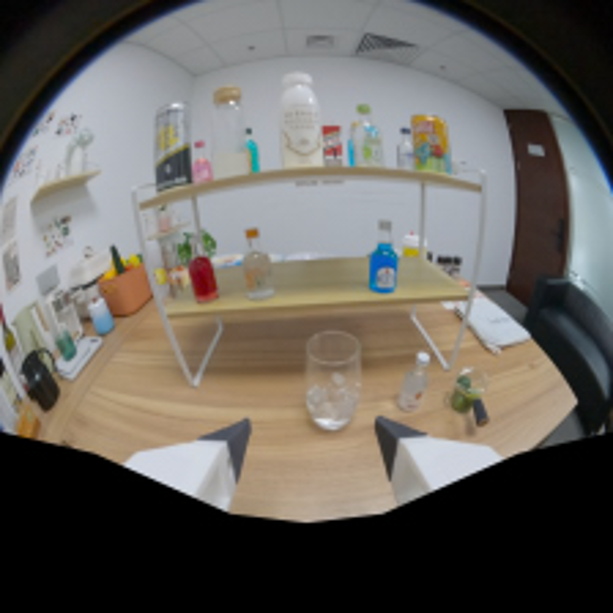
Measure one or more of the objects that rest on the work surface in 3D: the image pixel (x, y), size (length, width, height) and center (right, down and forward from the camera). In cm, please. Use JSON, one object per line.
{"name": "clear drinking glass", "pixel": [332, 357], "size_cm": [6.6, 6.3, 13.5], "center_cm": [3.4, 10.7, 29.5]}

